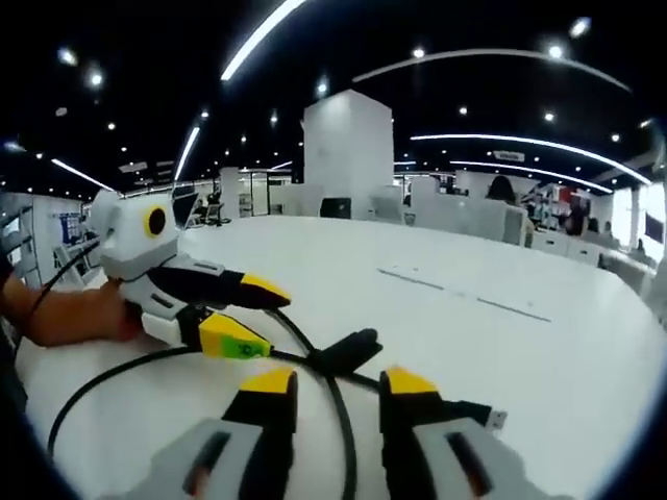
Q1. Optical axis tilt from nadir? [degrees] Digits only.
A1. 76

